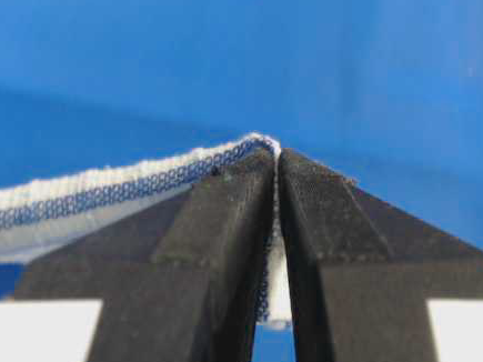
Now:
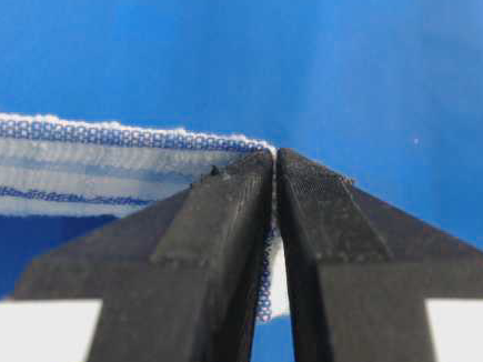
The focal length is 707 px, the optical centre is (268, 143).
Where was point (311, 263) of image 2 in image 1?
on the gripper
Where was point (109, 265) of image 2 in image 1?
on the gripper
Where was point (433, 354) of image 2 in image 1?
on the gripper
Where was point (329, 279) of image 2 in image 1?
on the gripper
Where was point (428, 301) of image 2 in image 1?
on the gripper
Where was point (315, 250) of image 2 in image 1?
on the gripper
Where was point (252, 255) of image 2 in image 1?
on the gripper
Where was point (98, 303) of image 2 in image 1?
on the gripper
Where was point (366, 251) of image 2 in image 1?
on the gripper
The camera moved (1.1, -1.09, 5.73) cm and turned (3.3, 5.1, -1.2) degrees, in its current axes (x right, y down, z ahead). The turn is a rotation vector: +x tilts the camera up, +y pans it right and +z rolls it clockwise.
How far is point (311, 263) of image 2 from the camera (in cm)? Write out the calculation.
Same point in image 1: it moves with the camera, so can't triangulate
Estimated depth: about 9.8 cm
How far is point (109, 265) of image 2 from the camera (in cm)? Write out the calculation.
Same point in image 1: it moves with the camera, so can't triangulate
Estimated depth: about 9.2 cm
